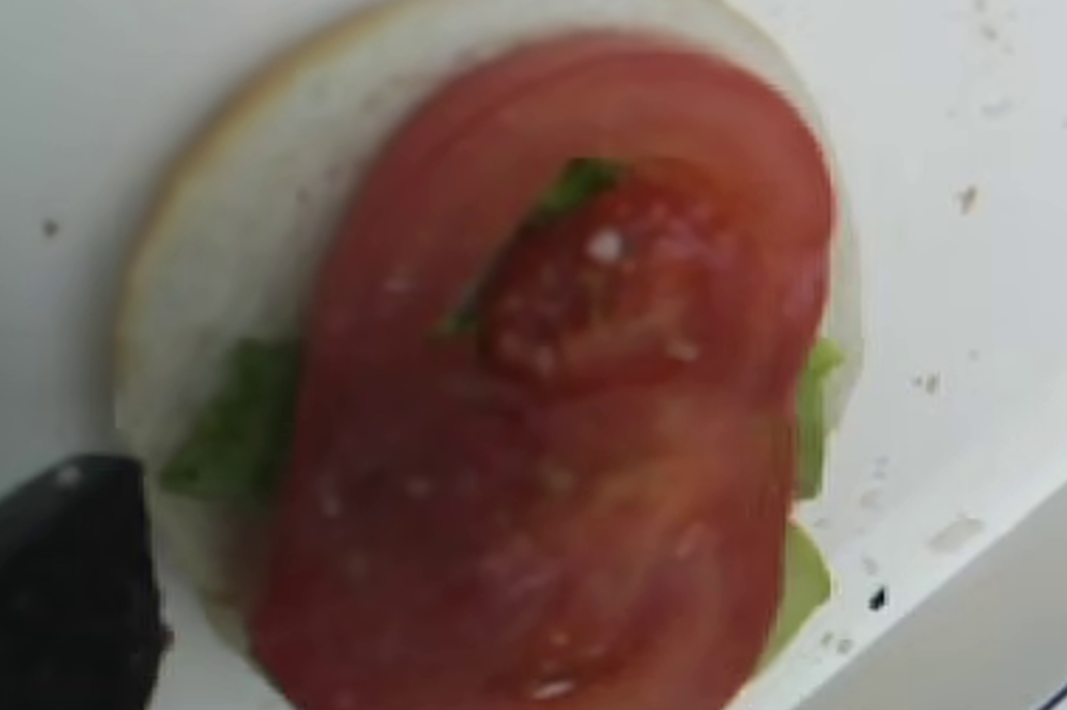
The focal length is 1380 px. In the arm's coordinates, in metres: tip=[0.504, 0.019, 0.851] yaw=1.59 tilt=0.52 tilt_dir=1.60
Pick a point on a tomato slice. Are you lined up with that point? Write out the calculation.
Tomato slice: at (522, 587)
Going straight down, the gripper lands at: (523, 402)
Gap right in the image: about -0.002 m
Gap up in the image: about -0.021 m
Image right, in the arm's axes = (cos(yaw), sin(yaw)) = (cos(1.59), sin(1.59)) = (-0.019, 1.000)
Image up, in the arm's axes = (-sin(yaw), cos(yaw)) = (-1.000, -0.019)
Move = gap right * image right + gap up * image up = -0.002 * (-0.019, 1.000) + (-0.021) * (-1.000, -0.019) = (0.021, -0.002) m
Target = tip + move = (0.504, 0.019) + (0.021, -0.002) = (0.525, 0.017) m
Distance to move = sqrt(0.021^2 + (-0.002)^2) = 0.021 m
Lined up (within 0.02 m)? 0.021 >= 0.02, so no
